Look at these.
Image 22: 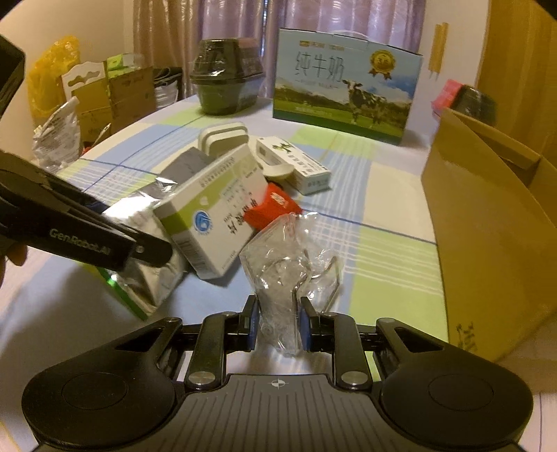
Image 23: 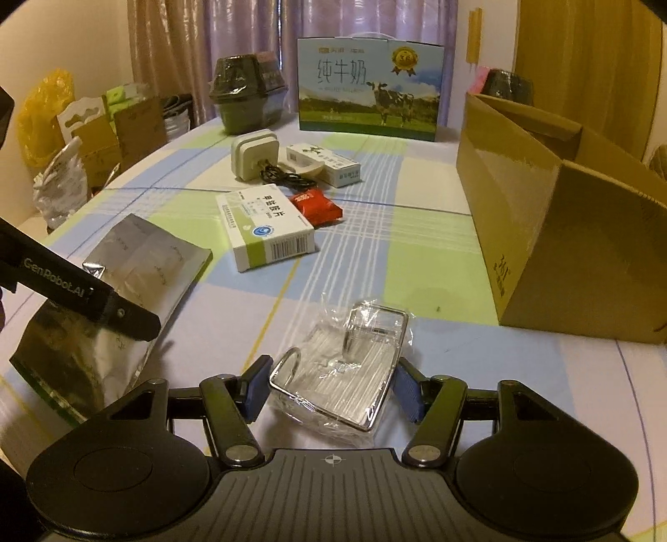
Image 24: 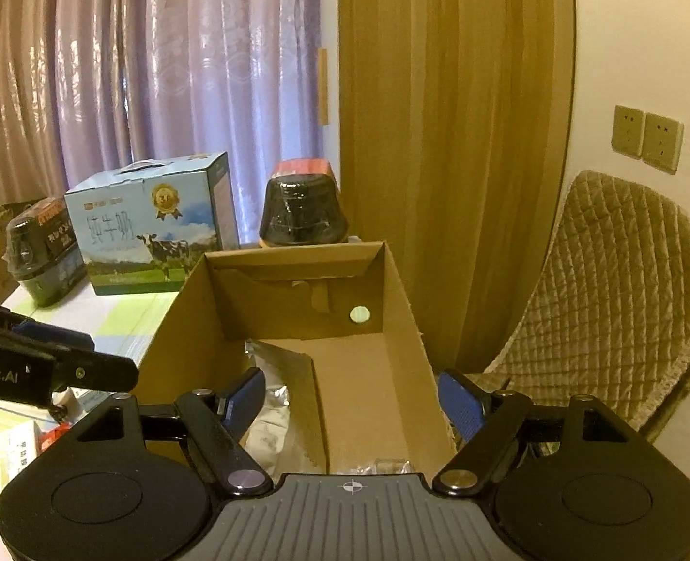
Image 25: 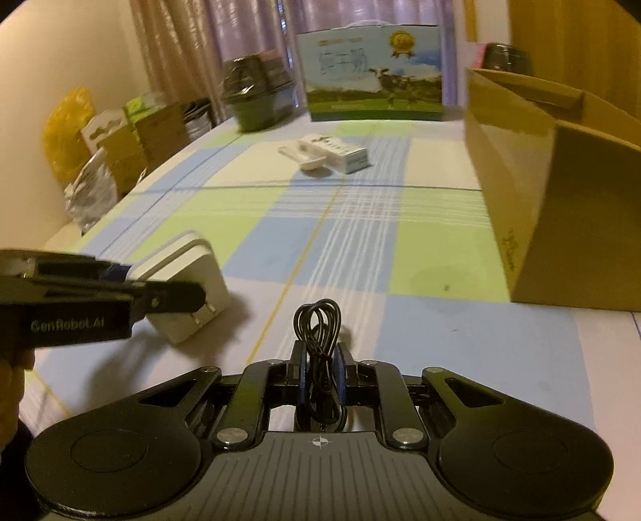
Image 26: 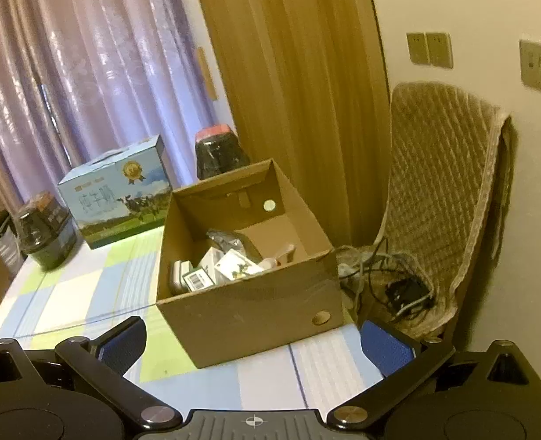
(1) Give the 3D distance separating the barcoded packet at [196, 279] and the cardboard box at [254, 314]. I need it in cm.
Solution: 8.3 cm
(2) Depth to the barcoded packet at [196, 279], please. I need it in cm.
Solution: 39.0 cm
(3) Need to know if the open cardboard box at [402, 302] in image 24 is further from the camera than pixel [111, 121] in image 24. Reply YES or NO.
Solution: NO
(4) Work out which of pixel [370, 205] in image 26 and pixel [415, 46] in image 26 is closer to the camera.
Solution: pixel [415, 46] in image 26
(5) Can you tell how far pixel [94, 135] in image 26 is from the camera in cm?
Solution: 150.8 cm
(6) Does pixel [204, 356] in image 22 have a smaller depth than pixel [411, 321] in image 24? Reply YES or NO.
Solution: YES
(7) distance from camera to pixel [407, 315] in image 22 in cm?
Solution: 19.0 cm
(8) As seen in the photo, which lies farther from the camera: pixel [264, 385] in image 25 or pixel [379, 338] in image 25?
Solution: pixel [379, 338] in image 25
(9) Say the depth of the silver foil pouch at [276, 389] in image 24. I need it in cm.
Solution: 30.7 cm
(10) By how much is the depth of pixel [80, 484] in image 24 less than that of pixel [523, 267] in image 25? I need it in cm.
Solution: 11.7 cm
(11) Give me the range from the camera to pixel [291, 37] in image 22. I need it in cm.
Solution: 37.8 cm
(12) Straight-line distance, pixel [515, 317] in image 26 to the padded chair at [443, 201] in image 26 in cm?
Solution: 36.2 cm
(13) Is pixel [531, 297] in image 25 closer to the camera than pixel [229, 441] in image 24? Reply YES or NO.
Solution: NO
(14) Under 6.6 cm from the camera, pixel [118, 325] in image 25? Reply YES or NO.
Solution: NO
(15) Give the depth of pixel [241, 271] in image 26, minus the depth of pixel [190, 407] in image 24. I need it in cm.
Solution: 36.3 cm
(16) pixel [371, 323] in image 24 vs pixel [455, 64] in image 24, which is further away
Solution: pixel [455, 64] in image 24
